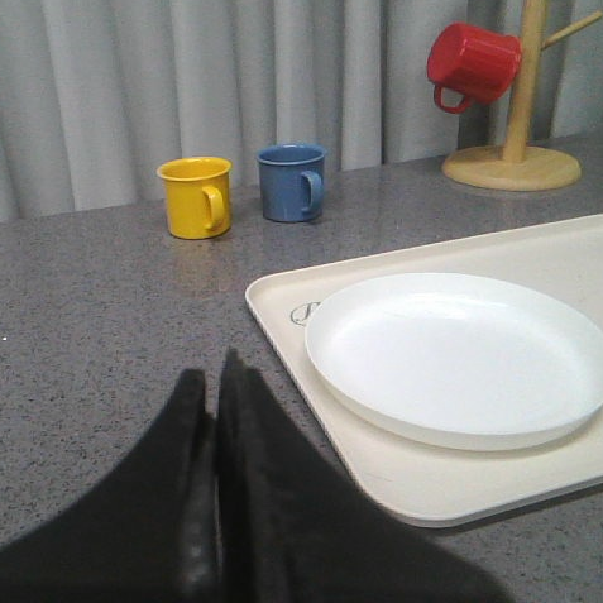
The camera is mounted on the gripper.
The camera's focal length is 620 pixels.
Is the red cup located at (x=473, y=60) small enough across to fit a 0.13 m opening? Answer: Yes.
From where the camera stands, is the red cup located at (x=473, y=60) or the white plate located at (x=463, y=362) closer? Answer: white plate
How far is the wooden stand located at (x=513, y=166) from where the picture was taken? Report lengths in metres. Number only. Answer: 0.733
